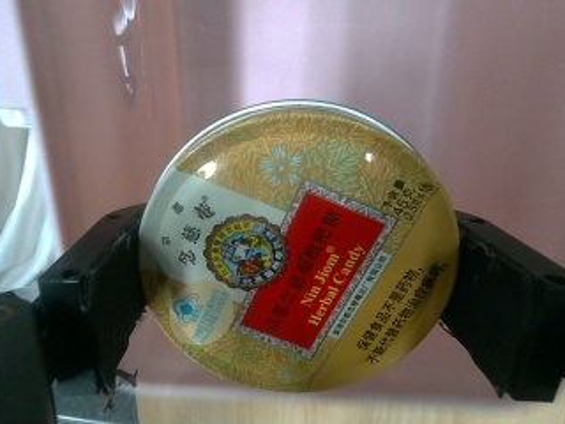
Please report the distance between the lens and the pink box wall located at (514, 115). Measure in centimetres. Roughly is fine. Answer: Looks like 21 centimetres.
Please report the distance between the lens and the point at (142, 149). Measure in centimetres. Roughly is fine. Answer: Looks like 22 centimetres.
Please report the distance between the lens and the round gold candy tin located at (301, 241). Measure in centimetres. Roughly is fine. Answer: Looks like 8 centimetres.
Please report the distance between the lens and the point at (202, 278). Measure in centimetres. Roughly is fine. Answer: Looks like 8 centimetres.
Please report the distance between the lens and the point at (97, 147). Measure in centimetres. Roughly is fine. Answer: Looks like 22 centimetres.
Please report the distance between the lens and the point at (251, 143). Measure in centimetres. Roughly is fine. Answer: Looks like 7 centimetres.
